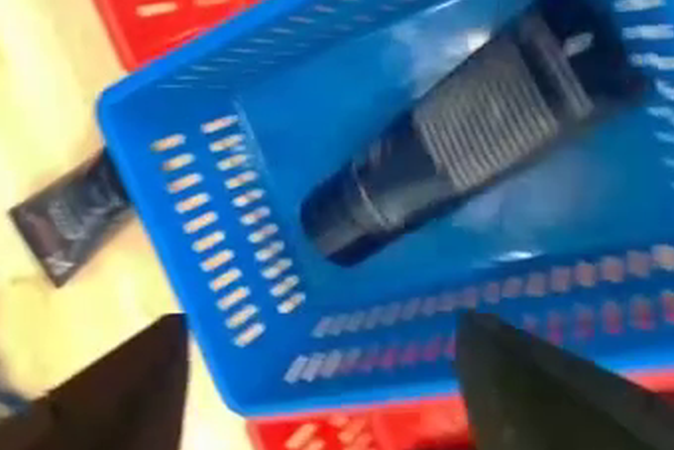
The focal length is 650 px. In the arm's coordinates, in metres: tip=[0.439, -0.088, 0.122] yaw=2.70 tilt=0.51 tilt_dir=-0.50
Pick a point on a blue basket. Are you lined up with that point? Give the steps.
Blue basket: at (601, 250)
Spot straight below the gripper: (476, 204)
Gap right in the image ≈ 0.035 m
Gap up in the image ≈ -0.013 m
Image right, in the arm's axes = (cos(yaw), sin(yaw)) = (cos(2.70), sin(2.70)) = (-0.904, 0.427)
Image up, in the arm's axes = (-sin(yaw), cos(yaw)) = (-0.427, -0.904)
Move = gap right × image right + gap up × image up = 0.035 × (-0.904, 0.427) + (-0.013) × (-0.427, -0.904) = (-0.026, 0.027) m
Goal = tip + move = (0.439, -0.088) + (-0.026, 0.027) = (0.413, -0.061) m
Distance to move = √((-0.026)² + 0.027²) = 0.037 m
Lined up (within 0.02 m)? 0.037 ≥ 0.02, so no
